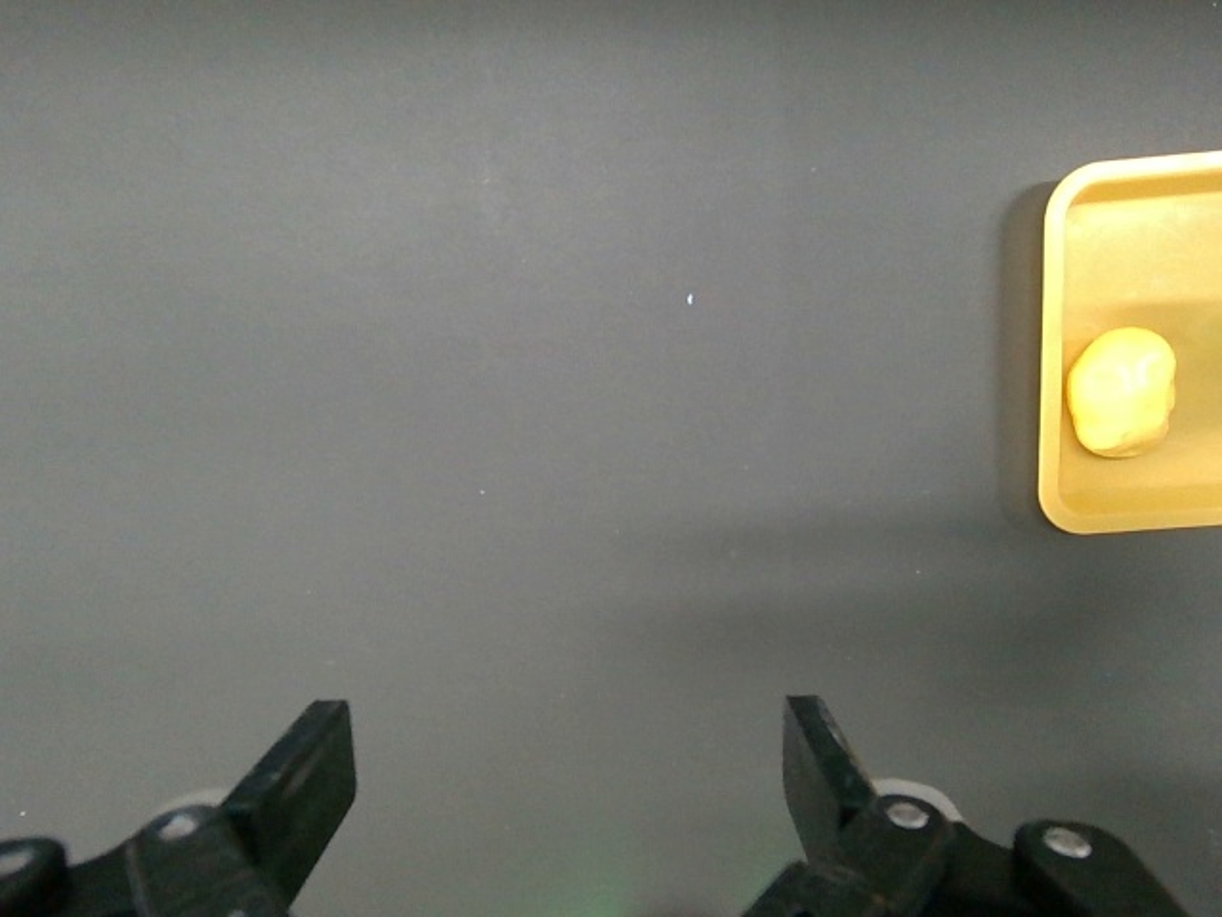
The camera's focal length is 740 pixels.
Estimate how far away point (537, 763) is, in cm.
62.5
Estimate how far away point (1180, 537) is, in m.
0.572
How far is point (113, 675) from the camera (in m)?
0.622
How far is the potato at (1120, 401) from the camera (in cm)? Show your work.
True size: about 9.1 cm
Opposite edges: (1120, 329), (1120, 457)
Size in pixels = 457 - 329 = 128 px
Distance = focal length * true size / size in pixels = 740 * 9.1 / 128 = 52.6 cm
